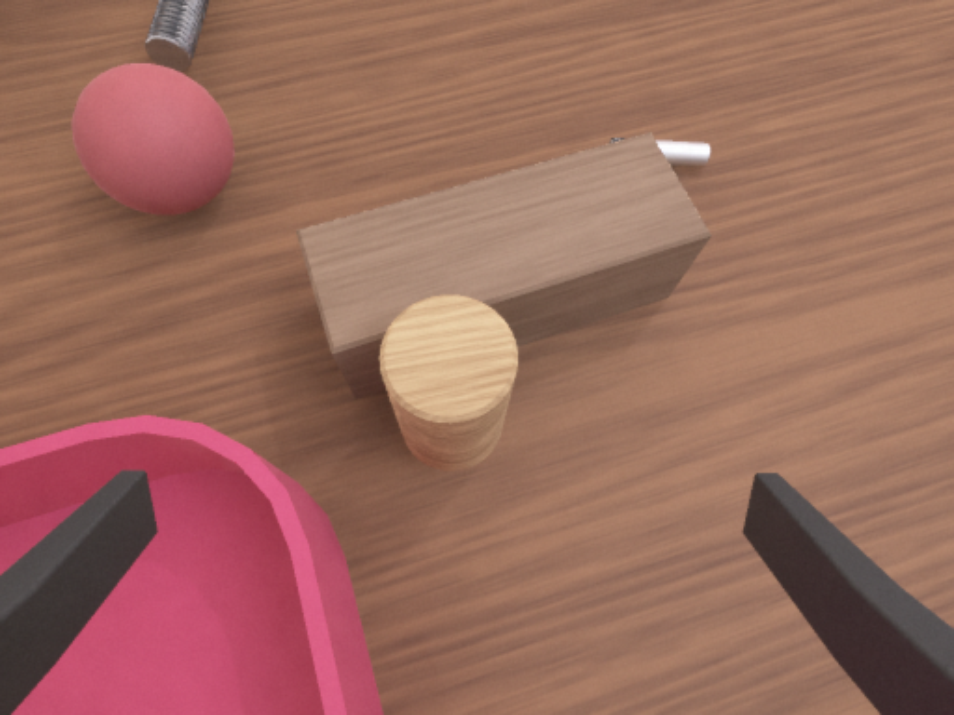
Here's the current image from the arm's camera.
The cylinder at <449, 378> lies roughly 68 mm from the fingertips.
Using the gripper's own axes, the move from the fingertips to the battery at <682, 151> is 101 mm to the right, 50 mm up and 197 mm forward.
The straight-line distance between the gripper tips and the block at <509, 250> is 120 mm.
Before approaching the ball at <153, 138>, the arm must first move 108 mm to the left and 56 mm up.
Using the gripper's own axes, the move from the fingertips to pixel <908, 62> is 231 mm to the right, 92 mm up and 250 mm forward.
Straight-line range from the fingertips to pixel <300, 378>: 152 mm.
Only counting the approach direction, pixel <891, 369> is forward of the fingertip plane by 137 mm.
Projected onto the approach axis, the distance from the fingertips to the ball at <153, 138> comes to 148 mm.
